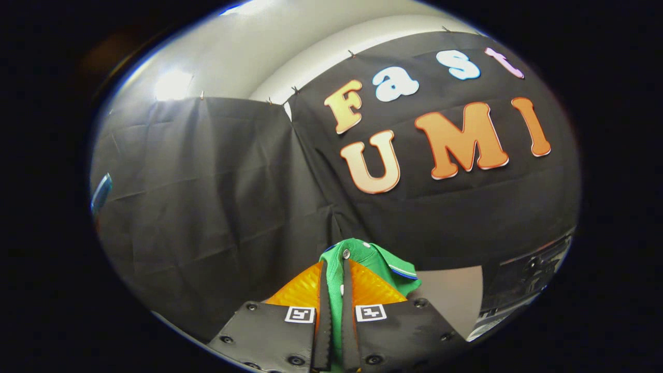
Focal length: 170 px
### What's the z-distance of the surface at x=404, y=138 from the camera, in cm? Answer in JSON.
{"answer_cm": 72.2}

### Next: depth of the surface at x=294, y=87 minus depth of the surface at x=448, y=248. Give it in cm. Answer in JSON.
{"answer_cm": 44.9}

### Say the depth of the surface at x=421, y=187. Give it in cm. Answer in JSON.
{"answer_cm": 72.5}

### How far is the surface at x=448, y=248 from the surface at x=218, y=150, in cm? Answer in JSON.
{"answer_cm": 129.9}

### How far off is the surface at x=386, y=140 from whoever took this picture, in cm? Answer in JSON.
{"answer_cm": 78.2}

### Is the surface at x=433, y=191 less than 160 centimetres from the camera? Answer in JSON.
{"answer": true}

